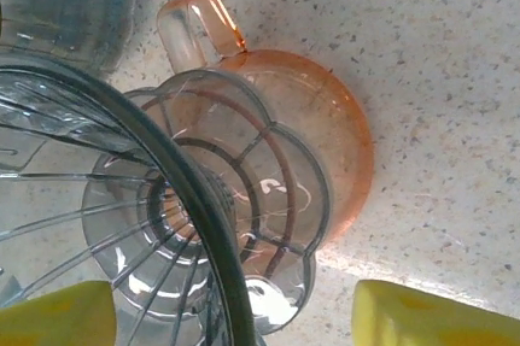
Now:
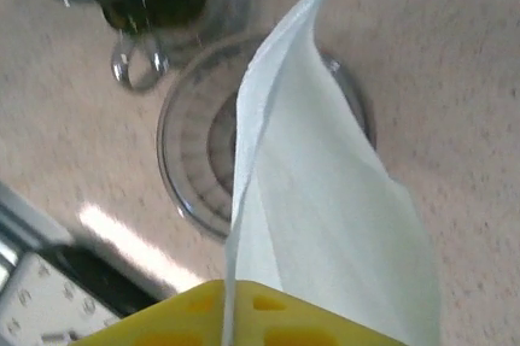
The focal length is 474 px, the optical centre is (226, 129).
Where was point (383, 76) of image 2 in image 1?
out of view
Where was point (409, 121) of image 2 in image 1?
[423, 47]
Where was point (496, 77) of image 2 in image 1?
out of view
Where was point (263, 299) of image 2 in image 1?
on the gripper
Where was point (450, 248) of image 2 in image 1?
out of view
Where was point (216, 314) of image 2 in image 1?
on the gripper
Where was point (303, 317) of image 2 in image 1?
on the gripper
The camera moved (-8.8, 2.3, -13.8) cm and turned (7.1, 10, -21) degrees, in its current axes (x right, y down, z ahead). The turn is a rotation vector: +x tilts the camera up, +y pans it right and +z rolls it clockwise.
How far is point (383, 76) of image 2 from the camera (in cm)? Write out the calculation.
Same point in image 1: out of view, so can't triangulate
Depth by eye ≈ 37.2 cm
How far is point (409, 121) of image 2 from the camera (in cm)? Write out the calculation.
Same point in image 1: (423, 47)
Lens distortion: small
Without the rotation = (423, 47) rotated by (-7.1, -10, 21) degrees = (337, 165)
Parallax in x = 337 − 409 = -72 px
Pixels from centre = 337 − 226 = 111 px
Depth = (focal length × move right − pixels from centre × move ahead) ÷ parallax = (474 × (-8.8) − 111 × (-13.8)) ÷ (-72) = (-4171.2 − (-1531.8)) ÷ (-72) = -2639.4 ÷ (-72) = 36.7 cm
